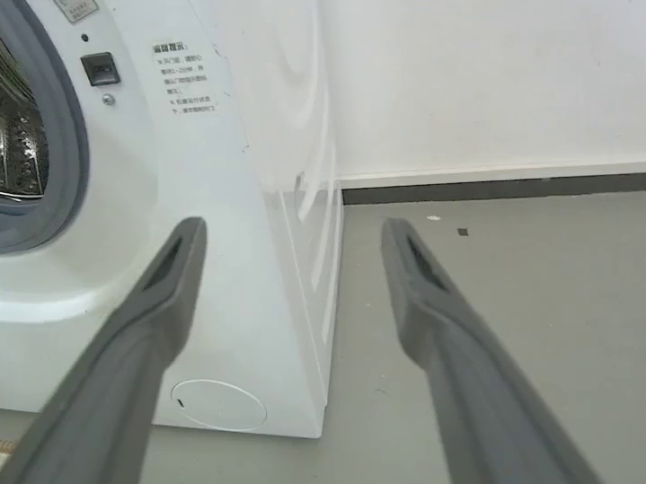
Compare the white wall near [568, 22] with the point at [66, 180]: which one is closer to the camera?
Answer: point at [66, 180]
Tell which is farther away: the point at [245, 40] or the point at [298, 254].
Answer: point at [298, 254]
Depth to the point at [9, 213], please. (Unit: centimeters)
Answer: 47.1
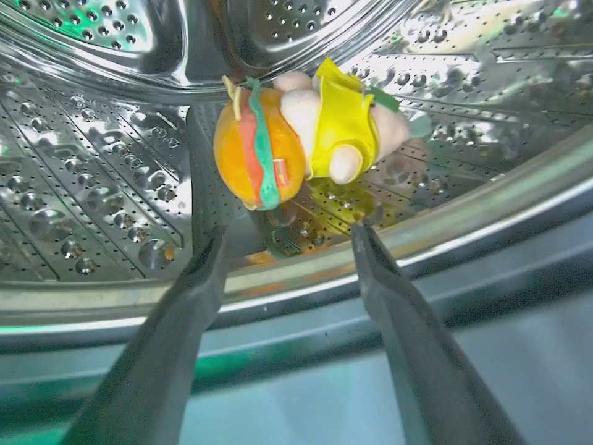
Depth to the point at [230, 370], please. (Unit: centimeters)
Answer: 13.1
